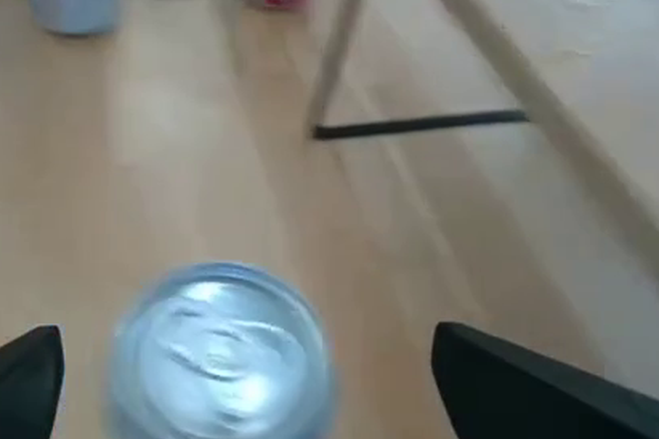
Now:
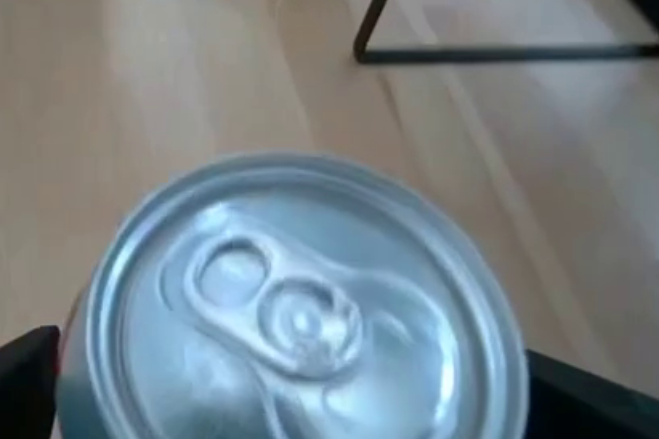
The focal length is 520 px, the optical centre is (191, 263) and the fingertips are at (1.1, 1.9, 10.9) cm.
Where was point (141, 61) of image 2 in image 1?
[140, 152]
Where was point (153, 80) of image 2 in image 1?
[150, 167]
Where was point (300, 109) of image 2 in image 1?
[267, 181]
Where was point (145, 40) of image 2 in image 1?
[142, 134]
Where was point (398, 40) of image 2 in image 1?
[349, 116]
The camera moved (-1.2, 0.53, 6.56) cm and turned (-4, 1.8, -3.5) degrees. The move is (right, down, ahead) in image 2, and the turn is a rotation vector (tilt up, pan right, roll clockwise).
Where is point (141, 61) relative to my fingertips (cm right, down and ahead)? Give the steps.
In image 1: (140, 152)
Lens distortion: small
With the camera's turn undone = (140, 152) rotated by (4, -1.8, 3.5) degrees = (131, 109)
Shift in y = 109 - 61 = 48 px
Pixels from centre = 109 - 263 = -154 px
Depth = (focal length * move down - pixels from centre * move ahead) / shift = (520 * 0.53 - (-154) * 6.56) / 48 = (275.6 - (-1010.24)) / 48 = 1285.84 / 48 = 26.8 cm
Right of the camera = (x - centre x) * depth / focal length = (141 - 191) * 26.8 / 520 = -2.6 cm
Down from the camera = (y - centre y) * depth / focal length = (61 - 263) * 26.8 / 520 = -10.4 cm
Offset = (right, down, depth) - fingertips = (-2.6, -10.4, 26.8) - (1.1, 1.9, 10.9) = (-3.7, -12.3, 15.9) cm
Would the fingertips close on that exact spot? no
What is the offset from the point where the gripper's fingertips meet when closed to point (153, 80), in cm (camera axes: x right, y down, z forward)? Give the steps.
In image 1: (150, 167)
Lens distortion: small
With the camera's turn undone = (150, 167) rotated by (4, -1.8, 3.5) degrees = (140, 126)
Shift in y = 126 - 80 = 46 px
Pixels from centre = 126 - 263 = -137 px
Depth = (focal length * move down - pixels from centre * move ahead) / shift = (520 * 0.53 - (-137) * 6.56) / 46 = (275.6 - (-898.72)) / 46 = 1174.32 / 46 = 25.5 cm
Right of the camera = (x - centre x) * depth / focal length = (153 - 191) * 25.5 / 520 = -1.9 cm
Down from the camera = (y - centre y) * depth / focal length = (80 - 263) * 25.5 / 520 = -9.0 cm
Offset = (right, down, depth) - fingertips = (-1.9, -9.0, 25.5) - (1.1, 1.9, 10.9) = (-3.0, -10.9, 14.6) cm
Would the fingertips close on that exact spot? no
